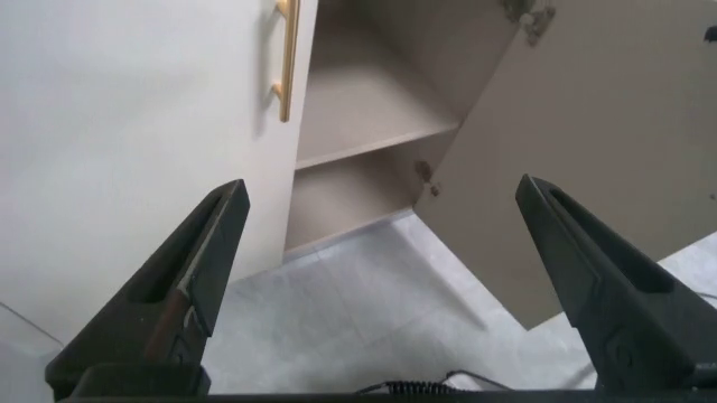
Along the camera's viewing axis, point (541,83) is 58 cm out.
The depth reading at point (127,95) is 33 cm.
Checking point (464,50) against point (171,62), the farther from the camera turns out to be point (464,50).
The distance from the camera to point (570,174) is 59 cm.
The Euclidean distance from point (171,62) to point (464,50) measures 54 cm.
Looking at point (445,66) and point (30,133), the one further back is point (445,66).
